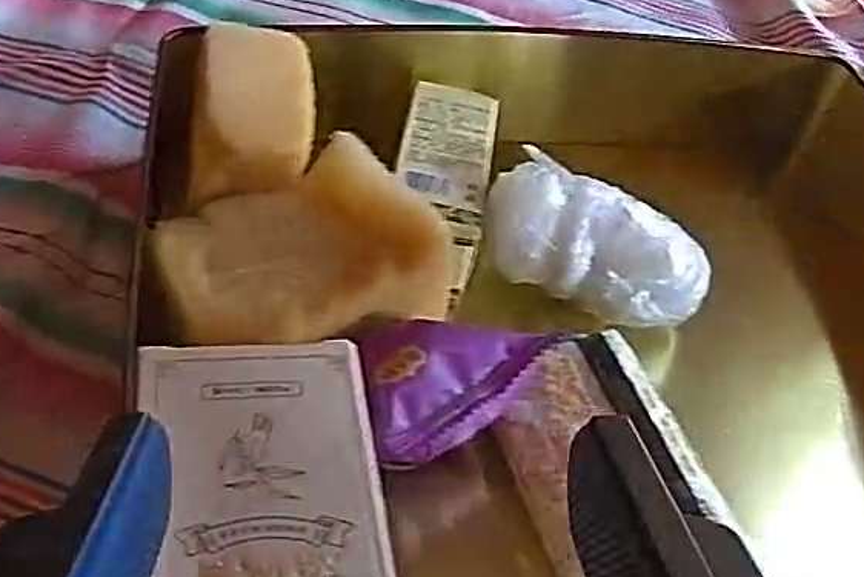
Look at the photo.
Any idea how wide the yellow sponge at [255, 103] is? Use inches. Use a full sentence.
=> A grasp on the yellow sponge at [255, 103] requires a jaw opening of about 1.4 inches.
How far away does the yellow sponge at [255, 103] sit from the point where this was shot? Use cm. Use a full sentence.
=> Relative to the camera, the yellow sponge at [255, 103] sits at a depth of 28.1 centimetres.
